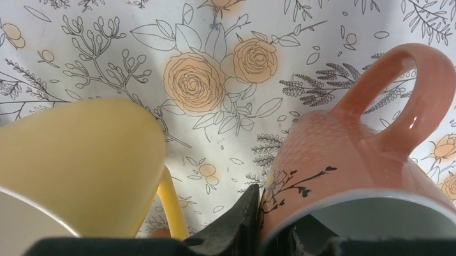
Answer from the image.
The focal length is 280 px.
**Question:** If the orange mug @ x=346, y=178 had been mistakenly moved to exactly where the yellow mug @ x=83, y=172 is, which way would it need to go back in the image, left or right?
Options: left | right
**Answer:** right

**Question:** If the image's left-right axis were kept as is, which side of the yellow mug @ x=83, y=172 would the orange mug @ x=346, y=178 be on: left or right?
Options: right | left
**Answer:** right

